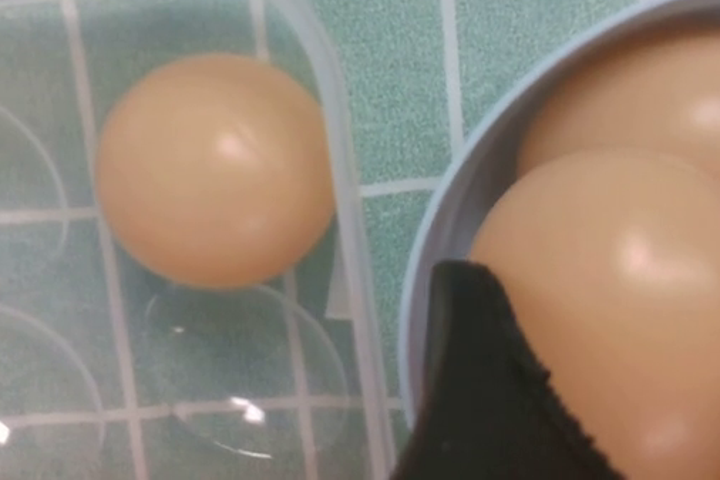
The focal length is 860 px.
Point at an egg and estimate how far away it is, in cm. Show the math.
Pixel: (215, 191)
Endpoints: (198, 55), (225, 286)
Size in pixels = √((225 - 198)² + (286 - 55)²) = 233 px
Actual size ≈ 4.3 cm
Distance from the camera = focal length · actual size / size in pixels = 860 · 4.3 / 233 = 15.9 cm
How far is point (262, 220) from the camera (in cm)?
15.1
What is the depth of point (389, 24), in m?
0.177
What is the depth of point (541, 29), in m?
0.174
